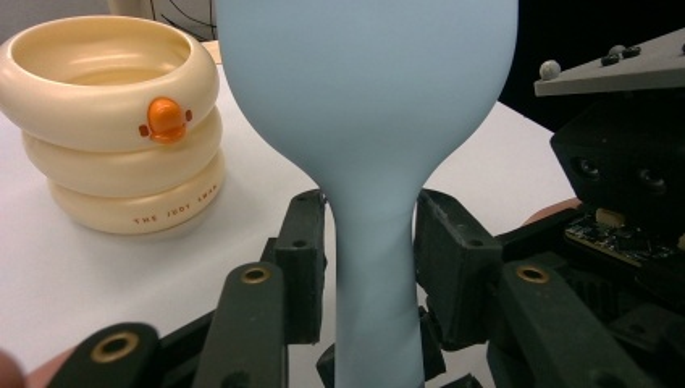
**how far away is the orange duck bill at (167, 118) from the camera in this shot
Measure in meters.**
Somewhere near 0.168m.

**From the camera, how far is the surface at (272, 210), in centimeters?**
25.7cm or so.

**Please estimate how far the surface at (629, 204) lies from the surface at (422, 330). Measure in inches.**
Estimated: 3.0in.

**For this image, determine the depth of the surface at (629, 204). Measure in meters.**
Roughly 0.107m from the viewpoint.

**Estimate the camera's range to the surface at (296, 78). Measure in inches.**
I'd estimate 3.0in.

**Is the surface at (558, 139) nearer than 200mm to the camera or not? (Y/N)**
Y

